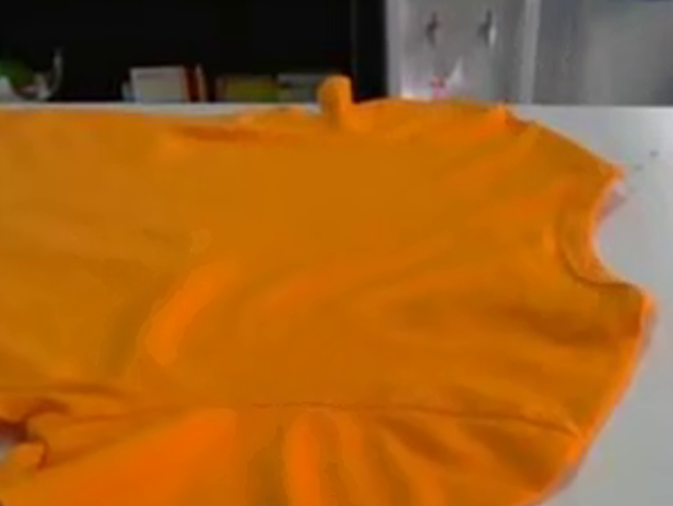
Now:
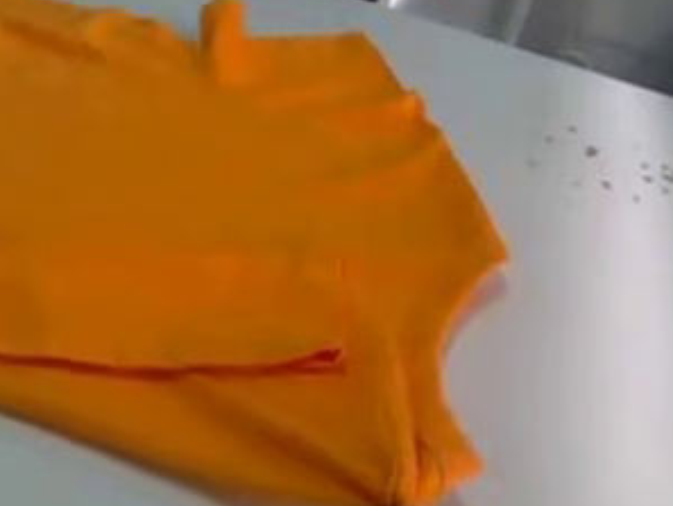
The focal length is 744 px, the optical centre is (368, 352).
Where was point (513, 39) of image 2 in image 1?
hidden
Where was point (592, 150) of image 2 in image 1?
out of view
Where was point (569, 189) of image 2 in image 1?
out of view
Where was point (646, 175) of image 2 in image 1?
out of view
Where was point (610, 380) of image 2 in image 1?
out of view
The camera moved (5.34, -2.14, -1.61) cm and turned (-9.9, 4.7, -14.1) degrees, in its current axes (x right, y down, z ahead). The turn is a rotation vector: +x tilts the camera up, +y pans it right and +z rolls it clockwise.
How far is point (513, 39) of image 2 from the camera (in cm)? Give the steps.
Same point in image 1: hidden, so can't triangulate
Estimated depth ≈ 151.1 cm
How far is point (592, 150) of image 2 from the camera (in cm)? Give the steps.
Same point in image 1: out of view, so can't triangulate
Estimated depth ≈ 50.4 cm
